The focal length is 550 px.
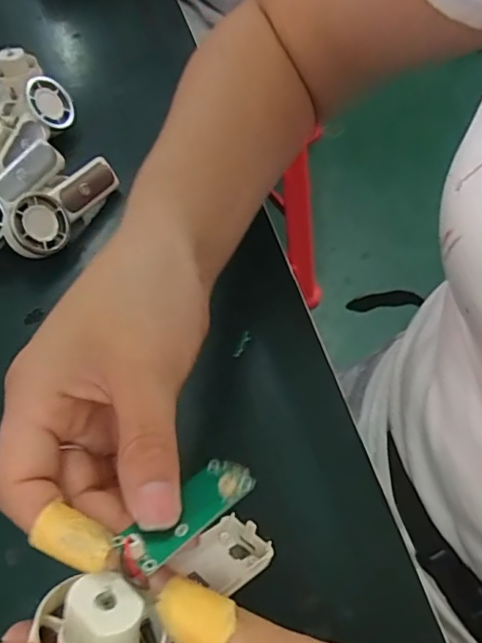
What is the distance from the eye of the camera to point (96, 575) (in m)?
0.152

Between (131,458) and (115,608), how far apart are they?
4.4cm

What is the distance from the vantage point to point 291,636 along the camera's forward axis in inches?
6.18

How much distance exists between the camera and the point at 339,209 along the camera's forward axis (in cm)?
133.8

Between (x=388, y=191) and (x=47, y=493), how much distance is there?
1331 millimetres

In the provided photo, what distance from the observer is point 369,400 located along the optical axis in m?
0.407

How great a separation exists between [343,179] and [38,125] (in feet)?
3.214

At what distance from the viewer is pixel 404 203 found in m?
1.406

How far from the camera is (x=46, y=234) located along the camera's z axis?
1.175 feet

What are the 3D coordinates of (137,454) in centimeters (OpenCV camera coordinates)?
(-3.3, 4.2, 16.9)

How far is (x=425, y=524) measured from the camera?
0.331 metres

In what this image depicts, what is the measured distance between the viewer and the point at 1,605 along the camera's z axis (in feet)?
0.802

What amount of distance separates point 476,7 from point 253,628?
0.840 feet

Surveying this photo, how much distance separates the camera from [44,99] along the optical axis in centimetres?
43.1

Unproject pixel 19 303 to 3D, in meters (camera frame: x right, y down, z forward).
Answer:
(-0.146, -0.011, 0.355)

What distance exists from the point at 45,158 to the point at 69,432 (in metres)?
0.272

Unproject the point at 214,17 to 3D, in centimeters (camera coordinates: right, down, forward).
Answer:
(-3.9, -39.3, 77.5)
